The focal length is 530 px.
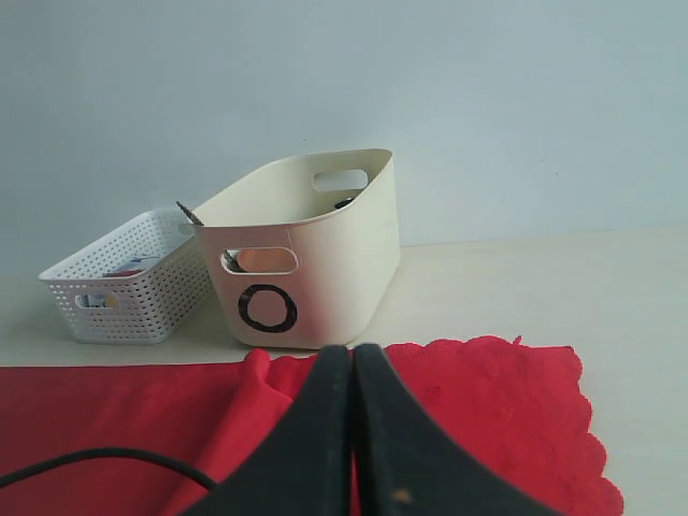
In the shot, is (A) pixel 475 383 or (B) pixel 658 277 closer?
(A) pixel 475 383

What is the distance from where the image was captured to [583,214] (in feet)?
2.108

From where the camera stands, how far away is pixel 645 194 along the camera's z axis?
616 mm

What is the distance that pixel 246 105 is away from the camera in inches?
26.68

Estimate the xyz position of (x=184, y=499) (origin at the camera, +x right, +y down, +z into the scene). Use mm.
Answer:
(-104, 173, 353)

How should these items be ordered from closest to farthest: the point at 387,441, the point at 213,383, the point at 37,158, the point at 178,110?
1. the point at 387,441
2. the point at 213,383
3. the point at 178,110
4. the point at 37,158

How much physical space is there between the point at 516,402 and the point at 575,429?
0.041 meters

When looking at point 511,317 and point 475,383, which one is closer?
point 475,383

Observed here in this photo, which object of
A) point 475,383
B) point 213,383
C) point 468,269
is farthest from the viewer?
point 468,269

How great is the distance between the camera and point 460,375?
42.3 centimetres

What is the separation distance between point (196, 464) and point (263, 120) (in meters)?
0.437

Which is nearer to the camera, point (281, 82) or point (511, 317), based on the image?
point (511, 317)

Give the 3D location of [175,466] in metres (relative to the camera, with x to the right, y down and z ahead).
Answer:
(-0.120, 0.164, 0.384)

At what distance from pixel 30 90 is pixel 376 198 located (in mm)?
532

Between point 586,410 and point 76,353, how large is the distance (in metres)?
0.525

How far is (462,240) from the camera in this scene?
0.689m

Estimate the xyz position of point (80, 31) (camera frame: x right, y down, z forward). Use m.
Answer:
(-0.336, -0.263, 0.684)

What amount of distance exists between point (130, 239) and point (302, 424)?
2.320 feet

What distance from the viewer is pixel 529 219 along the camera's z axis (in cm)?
65.9

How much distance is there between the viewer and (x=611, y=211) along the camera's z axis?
633mm

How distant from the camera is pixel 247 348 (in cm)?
54.7

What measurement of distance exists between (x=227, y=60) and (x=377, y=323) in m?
0.373

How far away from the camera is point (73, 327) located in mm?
619
